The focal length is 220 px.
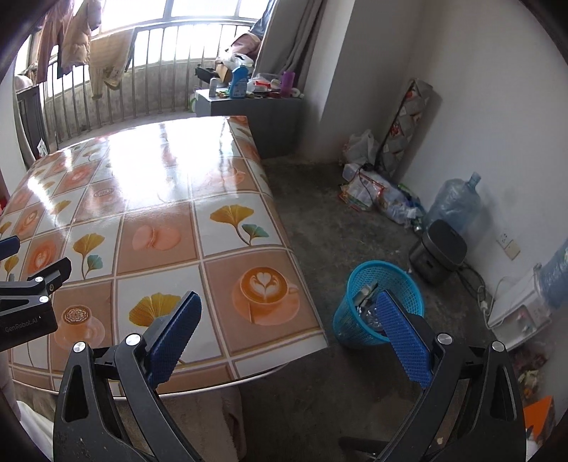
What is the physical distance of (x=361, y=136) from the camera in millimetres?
1261

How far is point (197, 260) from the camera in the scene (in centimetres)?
20.4

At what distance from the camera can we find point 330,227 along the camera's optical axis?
995 mm

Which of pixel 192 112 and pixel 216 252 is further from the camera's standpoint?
pixel 192 112

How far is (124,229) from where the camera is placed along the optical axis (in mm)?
209

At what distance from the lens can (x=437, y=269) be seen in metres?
0.79

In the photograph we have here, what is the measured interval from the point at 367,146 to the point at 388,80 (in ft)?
1.74

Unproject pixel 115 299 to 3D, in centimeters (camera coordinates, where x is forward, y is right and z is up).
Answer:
(15.0, -16.7, -6.3)

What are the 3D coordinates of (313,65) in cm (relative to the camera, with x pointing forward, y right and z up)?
(110.4, 14.5, 108.4)

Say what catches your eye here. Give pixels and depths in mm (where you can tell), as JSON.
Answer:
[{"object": "table", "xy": [160, 199], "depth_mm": 254}, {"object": "blue mesh basket", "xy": [408, 281]}, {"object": "blue mesh wastebasket", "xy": [359, 320]}]

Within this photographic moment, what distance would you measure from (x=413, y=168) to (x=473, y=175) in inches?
20.43

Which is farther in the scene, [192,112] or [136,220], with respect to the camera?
[192,112]

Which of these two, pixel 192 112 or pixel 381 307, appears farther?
pixel 192 112

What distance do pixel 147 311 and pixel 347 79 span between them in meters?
1.39

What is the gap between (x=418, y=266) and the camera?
2.855ft

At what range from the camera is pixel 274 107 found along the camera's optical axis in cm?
108.9

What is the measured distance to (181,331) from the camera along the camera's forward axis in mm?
85

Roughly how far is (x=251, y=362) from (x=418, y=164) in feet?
5.10
